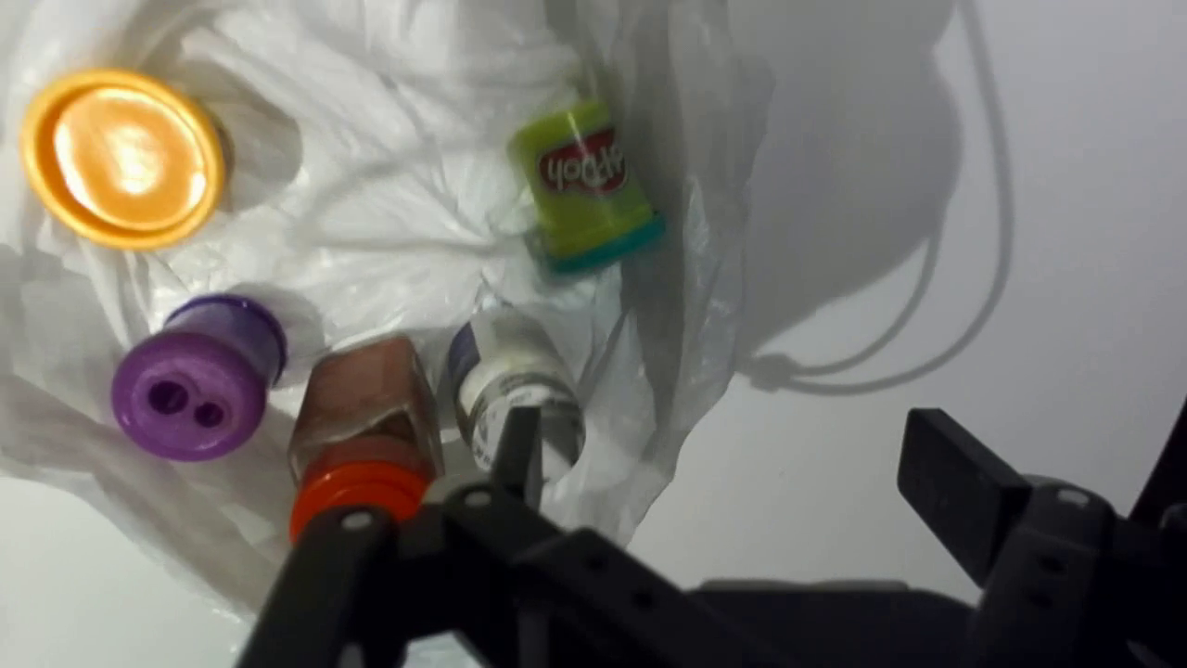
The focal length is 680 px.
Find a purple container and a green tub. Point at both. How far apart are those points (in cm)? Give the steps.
Purple container: pixel (190, 394), depth ≈ 22.1 cm
Green tub: pixel (586, 185), depth ≈ 24.8 cm
Offset across the image ≈ 14.8 cm
Depth offset = 24.8 - 22.1 = 2.7 cm
Total distance = √(offset across the image² + depth offset²) = √(14.8² + 2.7²) = 15.0 cm
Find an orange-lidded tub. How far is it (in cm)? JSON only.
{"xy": [126, 160], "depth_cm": 20.0}
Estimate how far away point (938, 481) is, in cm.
14.4
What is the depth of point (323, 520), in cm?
10.7
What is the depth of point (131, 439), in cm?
22.1
